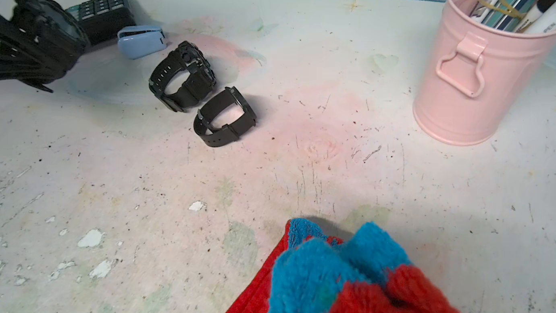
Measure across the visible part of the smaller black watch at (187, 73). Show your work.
Physical size ≈ 6.9 cm
Edge pixels: (161, 101), (204, 57)
Size in the image = √((204 - 161)² + (101 - 57)²) = 62 px
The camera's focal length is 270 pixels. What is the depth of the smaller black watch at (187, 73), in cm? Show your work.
Distance = focal length × physical size / size in the image = 270 × 6.9 / 62 = 30.0 cm
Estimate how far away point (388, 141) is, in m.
0.30
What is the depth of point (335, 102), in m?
0.34
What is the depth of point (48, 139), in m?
0.33
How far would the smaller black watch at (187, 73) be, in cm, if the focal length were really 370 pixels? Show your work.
Distance = focal length × physical size / size in the image = 370 × 6.9 / 62 = 41.2 cm
